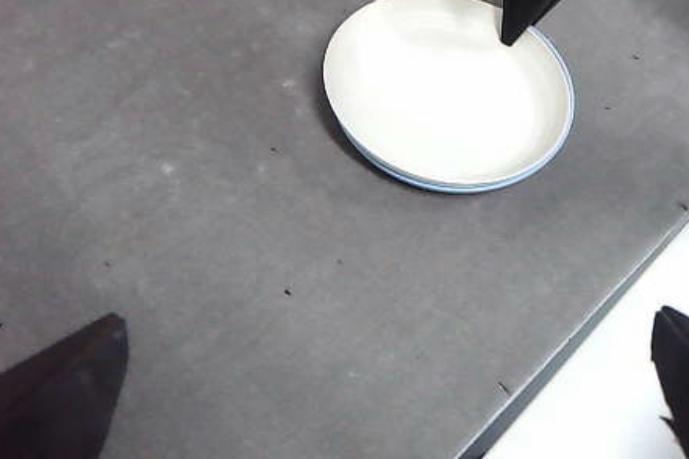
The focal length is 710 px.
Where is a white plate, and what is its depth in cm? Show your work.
Position in the image: (455, 111)
Endpoints: (327, 52), (567, 132)
Apparent span = √((567 - 327)² + (132 - 52)²) = 253 px
Actual span ≈ 20.4 cm
Depth = focal length · actual span / apparent span = 710 · 20.4 / 253 = 57.2 cm
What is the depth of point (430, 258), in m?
0.52
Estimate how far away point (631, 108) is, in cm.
62.7
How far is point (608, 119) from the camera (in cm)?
61.7
